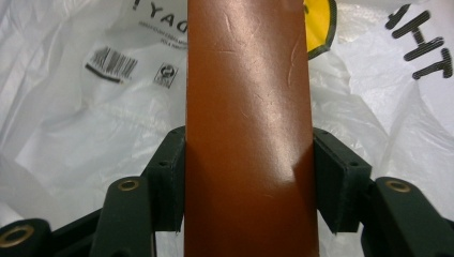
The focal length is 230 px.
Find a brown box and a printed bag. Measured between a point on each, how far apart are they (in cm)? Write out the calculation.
Brown box: at (248, 107), depth ~ 9.0 cm
Printed bag: at (96, 107), depth ~ 17.9 cm
Offset in the image plane ~ 10.9 cm
Depth offset = 17.9 - 9.0 = 8.9 cm
Straight-line distance = sqrt(offset in the image plane**2 + depth offset**2) = sqrt(10.9**2 + 8.9**2) = 14.1 cm
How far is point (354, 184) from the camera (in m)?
0.071
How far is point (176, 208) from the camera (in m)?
0.075
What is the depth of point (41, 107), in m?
0.172
